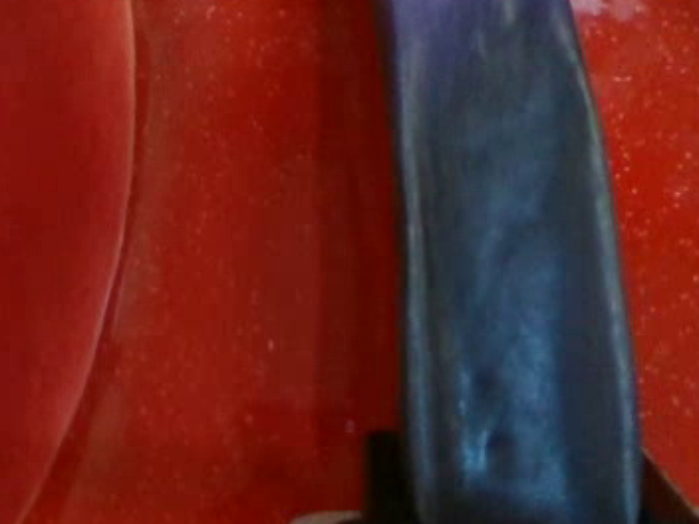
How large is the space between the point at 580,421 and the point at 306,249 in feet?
0.252

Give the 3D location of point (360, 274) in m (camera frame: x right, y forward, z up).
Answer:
(0.002, 0.217, -0.002)

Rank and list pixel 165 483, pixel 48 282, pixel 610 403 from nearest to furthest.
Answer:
1. pixel 610 403
2. pixel 48 282
3. pixel 165 483

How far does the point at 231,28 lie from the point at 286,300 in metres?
0.052

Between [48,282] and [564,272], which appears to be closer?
[564,272]

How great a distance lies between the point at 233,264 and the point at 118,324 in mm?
23

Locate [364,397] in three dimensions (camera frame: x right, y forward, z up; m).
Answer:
(0.003, 0.213, -0.024)

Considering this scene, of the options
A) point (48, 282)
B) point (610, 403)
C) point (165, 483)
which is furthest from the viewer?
point (165, 483)

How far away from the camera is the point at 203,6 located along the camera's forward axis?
0.726ft

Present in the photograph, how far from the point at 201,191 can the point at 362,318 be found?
0.037 metres

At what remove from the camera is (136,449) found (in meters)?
0.208

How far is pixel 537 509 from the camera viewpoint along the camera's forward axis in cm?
15.0

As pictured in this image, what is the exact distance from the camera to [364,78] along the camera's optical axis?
221 mm

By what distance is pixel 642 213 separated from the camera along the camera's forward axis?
8.67 inches

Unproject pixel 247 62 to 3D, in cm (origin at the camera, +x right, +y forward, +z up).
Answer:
(-1.9, 22.1, 3.7)

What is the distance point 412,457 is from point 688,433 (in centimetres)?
7.9

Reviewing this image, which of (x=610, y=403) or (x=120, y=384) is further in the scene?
(x=120, y=384)

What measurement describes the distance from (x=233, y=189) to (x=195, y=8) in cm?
3.4

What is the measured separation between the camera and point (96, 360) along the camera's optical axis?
21.0 centimetres

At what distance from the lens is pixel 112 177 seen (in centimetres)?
19.8

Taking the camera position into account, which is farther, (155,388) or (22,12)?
(155,388)

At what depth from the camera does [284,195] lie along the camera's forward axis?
0.714 ft

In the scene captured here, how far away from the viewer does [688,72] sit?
0.223 metres
